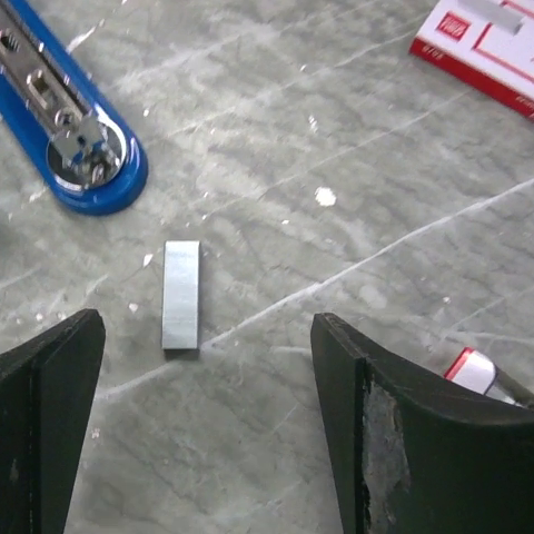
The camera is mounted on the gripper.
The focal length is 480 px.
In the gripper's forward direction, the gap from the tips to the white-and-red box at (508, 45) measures 10 cm.
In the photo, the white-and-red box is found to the right of the gripper.
